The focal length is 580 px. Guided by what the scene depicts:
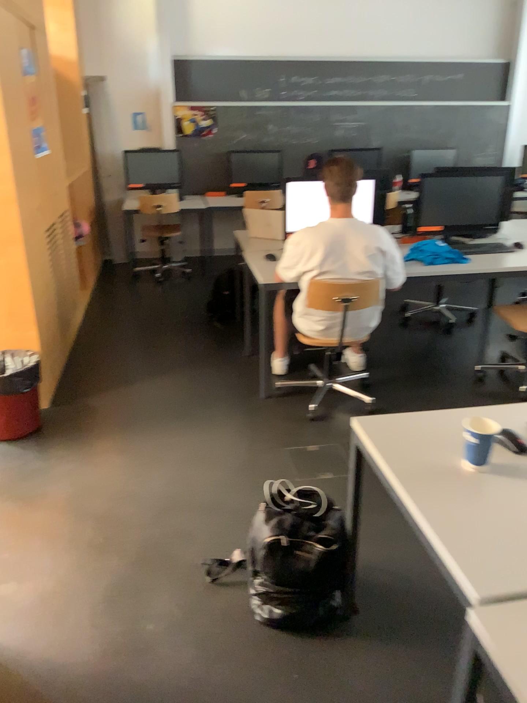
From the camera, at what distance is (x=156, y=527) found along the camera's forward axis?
7.66 ft

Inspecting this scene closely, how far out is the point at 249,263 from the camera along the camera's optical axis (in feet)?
14.9

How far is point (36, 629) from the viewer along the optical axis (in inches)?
74.1

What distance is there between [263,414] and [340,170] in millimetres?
1749

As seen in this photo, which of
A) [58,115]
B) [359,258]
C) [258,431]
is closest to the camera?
[359,258]

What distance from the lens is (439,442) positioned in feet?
5.06

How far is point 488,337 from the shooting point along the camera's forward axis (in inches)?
165

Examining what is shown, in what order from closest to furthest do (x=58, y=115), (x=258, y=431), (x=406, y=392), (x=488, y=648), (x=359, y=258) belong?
(x=488, y=648)
(x=359, y=258)
(x=258, y=431)
(x=406, y=392)
(x=58, y=115)

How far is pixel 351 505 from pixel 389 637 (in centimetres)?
45

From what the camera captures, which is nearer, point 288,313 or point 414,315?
point 288,313

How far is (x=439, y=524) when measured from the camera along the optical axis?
4.07 ft

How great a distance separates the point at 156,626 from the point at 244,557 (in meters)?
0.38

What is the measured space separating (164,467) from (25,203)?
1465mm

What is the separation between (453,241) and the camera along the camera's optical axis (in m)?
3.59

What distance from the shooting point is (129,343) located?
164 inches

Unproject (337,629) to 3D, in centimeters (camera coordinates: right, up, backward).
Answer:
(24, -91, -186)

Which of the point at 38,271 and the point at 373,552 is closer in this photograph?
the point at 373,552

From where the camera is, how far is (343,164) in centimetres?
391

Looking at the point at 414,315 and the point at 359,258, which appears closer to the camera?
the point at 359,258

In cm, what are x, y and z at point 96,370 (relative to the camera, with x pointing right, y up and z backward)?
(-106, -17, -372)

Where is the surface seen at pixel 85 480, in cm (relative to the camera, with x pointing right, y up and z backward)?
(-80, -61, -263)

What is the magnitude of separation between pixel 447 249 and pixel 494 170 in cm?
87

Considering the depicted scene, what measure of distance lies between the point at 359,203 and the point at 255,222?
6.37 feet
